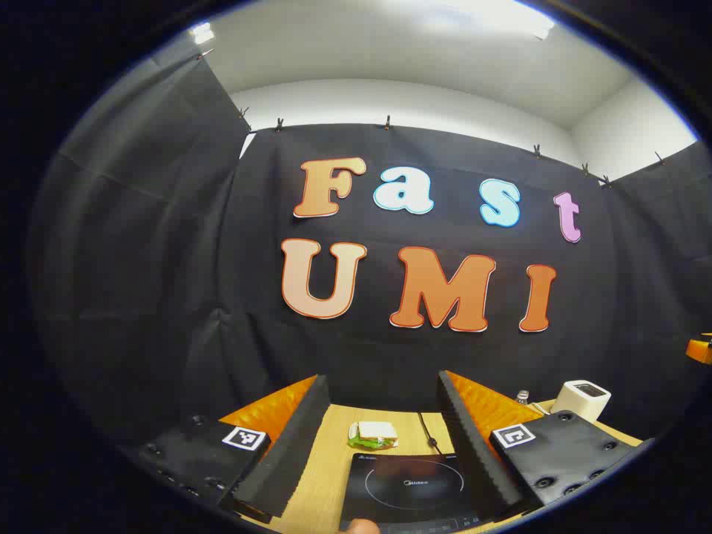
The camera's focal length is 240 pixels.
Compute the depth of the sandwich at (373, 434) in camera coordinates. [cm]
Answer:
49 cm
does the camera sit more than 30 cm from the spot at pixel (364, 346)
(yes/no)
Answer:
Yes
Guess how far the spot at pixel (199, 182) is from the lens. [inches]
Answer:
29 in
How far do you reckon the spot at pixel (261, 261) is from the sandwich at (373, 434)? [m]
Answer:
0.78 m
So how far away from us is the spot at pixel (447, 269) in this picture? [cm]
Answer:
76 cm
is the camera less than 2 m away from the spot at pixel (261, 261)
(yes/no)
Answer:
Yes
